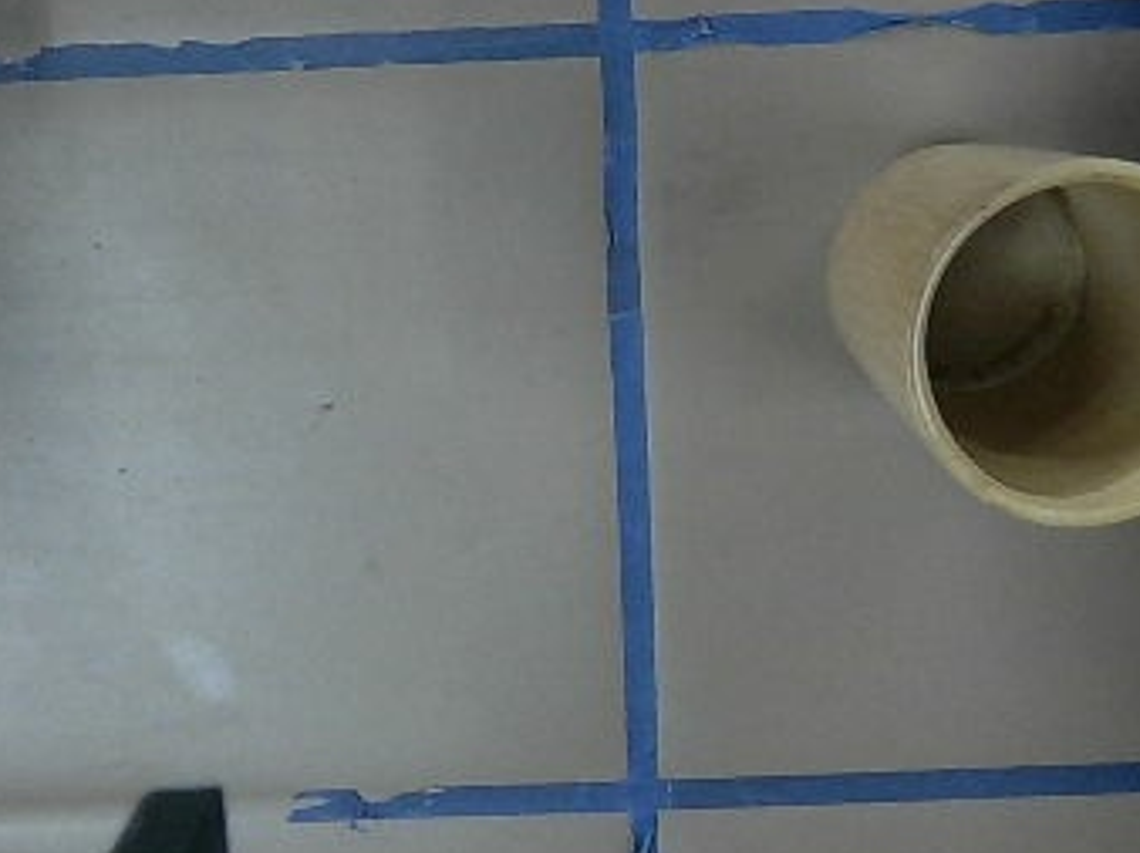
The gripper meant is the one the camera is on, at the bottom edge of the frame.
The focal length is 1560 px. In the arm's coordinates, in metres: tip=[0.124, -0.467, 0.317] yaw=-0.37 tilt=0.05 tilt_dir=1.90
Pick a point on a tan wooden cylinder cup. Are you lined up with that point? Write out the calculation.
Tan wooden cylinder cup: pixel (1053, 335)
Going straight down, the gripper lands at: (655, 382)
Offset right in the image ≈ 0.118 m
Offset up in the image ≈ 0.013 m
Image right, in the arm's axes = (cos(yaw), sin(yaw)) = (cos(-0.37), sin(-0.37)) = (0.932, -0.362)
Image up, in the arm's axes = (-sin(yaw), cos(yaw)) = (0.362, 0.932)
Move = offset right × image right + offset up × image up = 0.118 × (0.932, -0.362) + 0.013 × (0.362, 0.932) = (0.115, -0.031) m
Target = tip + move = (0.124, -0.467) + (0.115, -0.031) = (0.239, -0.498) m
Distance to move = √(0.115² + (-0.031)²) = 0.119 m
Lined up (within 0.02 m)? 0.119 ≥ 0.02, so no
